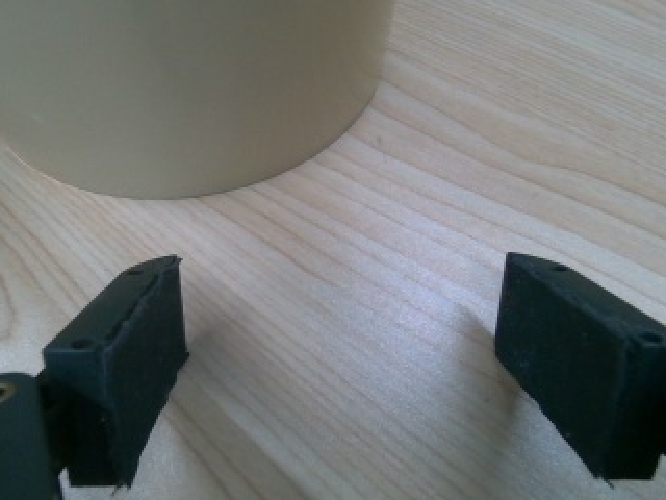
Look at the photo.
(1) What's the depth to the container near (155,86)?
Solution: 8.7 centimeters
(2) How far does the spot at pixel (144,140) lie from the point of view of this shot?
Solution: 10.0 centimeters
(3) Now find how far the spot at pixel (75,432) is from the spot at pixel (606,146).
Solution: 15.1 centimeters
(4) Looking at this photo, what's the depth of the spot at pixel (612,246)?
Solution: 12.2 centimeters
(5) Tell me the distance between the camera and the spot at pixel (625,453).
Solution: 6.4 centimeters
(6) Is the spot at pixel (606,146) nearer than 6 centimeters to the camera or not? Yes or no?
Solution: no
(7) the spot at pixel (442,86) or the spot at pixel (75,432) nearer to camera
Solution: the spot at pixel (75,432)
(8) depth of the spot at pixel (127,203)
Solution: 12.0 centimeters
